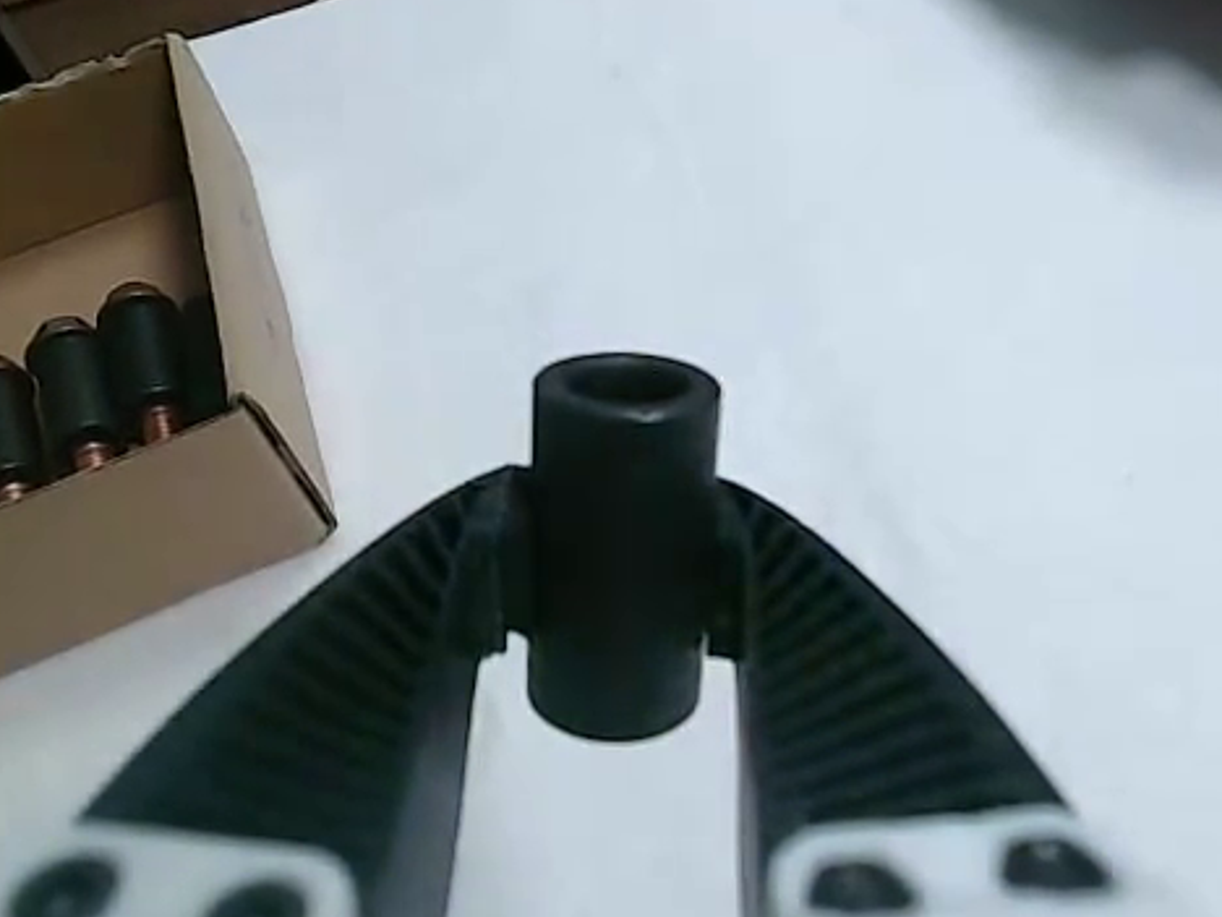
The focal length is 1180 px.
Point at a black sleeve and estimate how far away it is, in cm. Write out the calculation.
Location: (622, 573)
Edges: (614, 741), (639, 353)
Span in the image = √((639 - 614)² + (741 - 353)²) = 389 px
Physical span ≈ 4.4 cm
Distance from the camera = focal length × physical span / span in the image = 1180 × 4.4 / 389 = 13.3 cm
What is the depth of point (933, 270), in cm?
29.0
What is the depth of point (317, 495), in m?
0.261
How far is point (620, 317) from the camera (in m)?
0.298
